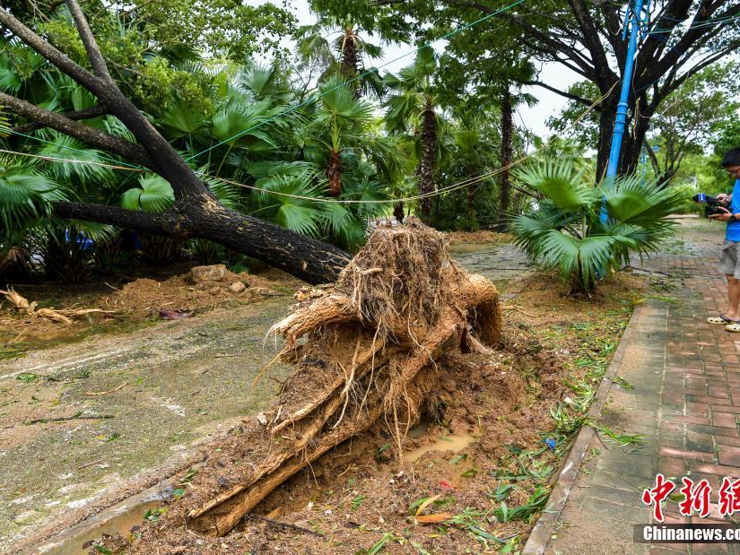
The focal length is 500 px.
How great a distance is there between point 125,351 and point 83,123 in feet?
14.0

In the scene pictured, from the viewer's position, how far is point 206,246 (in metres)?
9.88

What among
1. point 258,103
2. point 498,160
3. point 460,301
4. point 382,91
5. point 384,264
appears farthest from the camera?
point 498,160

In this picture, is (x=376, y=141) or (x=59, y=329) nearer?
(x=59, y=329)

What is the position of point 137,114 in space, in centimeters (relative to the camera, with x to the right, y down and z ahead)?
(-291, -205, 635)

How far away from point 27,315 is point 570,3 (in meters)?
10.7

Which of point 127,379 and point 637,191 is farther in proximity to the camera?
point 637,191

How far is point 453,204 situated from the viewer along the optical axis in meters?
21.4

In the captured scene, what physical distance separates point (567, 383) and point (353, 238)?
6540mm

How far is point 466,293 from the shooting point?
411 centimetres

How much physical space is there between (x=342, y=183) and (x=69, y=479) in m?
9.04

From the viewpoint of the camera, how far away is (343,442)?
3.18 meters

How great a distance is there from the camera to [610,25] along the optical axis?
10.0m

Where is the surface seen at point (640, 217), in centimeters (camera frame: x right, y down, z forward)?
(350, -78, 640)

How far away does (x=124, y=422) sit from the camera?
3.69 meters

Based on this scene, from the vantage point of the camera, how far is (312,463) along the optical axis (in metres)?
2.95

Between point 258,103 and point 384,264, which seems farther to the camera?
point 258,103

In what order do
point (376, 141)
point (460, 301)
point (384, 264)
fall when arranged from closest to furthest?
1. point (384, 264)
2. point (460, 301)
3. point (376, 141)

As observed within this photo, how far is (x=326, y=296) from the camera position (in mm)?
3114

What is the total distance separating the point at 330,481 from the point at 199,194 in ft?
15.1

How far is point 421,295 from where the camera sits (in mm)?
3384

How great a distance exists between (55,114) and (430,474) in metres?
6.19

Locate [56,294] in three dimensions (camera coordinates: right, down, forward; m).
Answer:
(-4.80, 0.26, 7.77)
